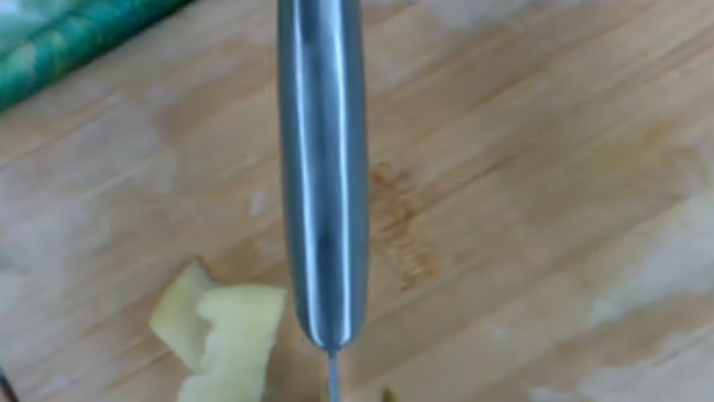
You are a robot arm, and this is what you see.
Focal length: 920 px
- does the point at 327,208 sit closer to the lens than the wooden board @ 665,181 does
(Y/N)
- Y
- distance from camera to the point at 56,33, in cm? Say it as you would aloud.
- twenty-nine centimetres
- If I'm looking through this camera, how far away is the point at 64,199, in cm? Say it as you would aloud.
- thirty centimetres
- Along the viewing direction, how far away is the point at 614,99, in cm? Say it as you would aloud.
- thirty centimetres
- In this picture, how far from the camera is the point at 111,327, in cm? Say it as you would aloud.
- thirty centimetres
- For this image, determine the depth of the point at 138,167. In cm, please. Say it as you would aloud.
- thirty centimetres
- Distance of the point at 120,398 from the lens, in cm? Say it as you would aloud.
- twenty-nine centimetres
